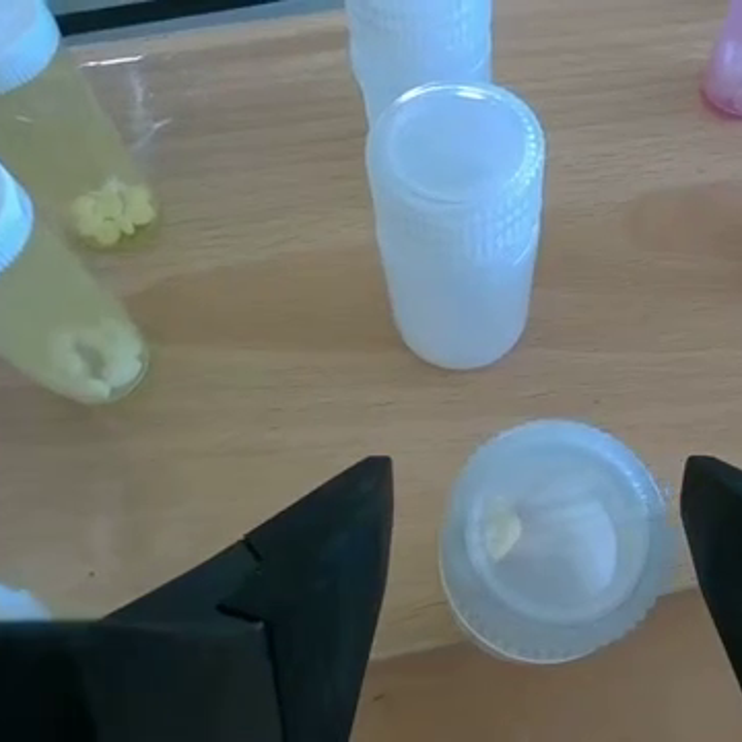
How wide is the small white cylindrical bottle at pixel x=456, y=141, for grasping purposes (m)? 0.031
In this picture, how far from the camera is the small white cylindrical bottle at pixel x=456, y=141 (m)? 0.115
